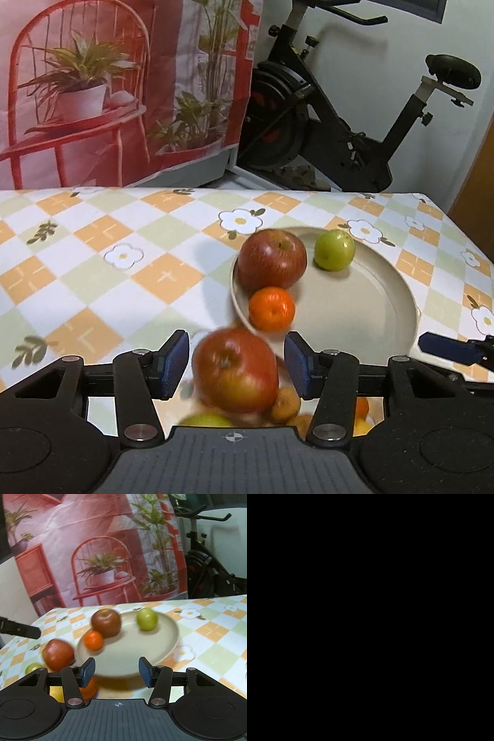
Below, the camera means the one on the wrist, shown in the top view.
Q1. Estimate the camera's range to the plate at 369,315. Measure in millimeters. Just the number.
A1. 311

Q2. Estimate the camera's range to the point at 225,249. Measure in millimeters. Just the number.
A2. 364

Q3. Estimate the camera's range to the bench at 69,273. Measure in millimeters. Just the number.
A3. 299

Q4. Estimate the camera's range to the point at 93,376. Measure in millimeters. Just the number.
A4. 87

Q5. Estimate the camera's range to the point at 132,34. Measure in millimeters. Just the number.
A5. 673

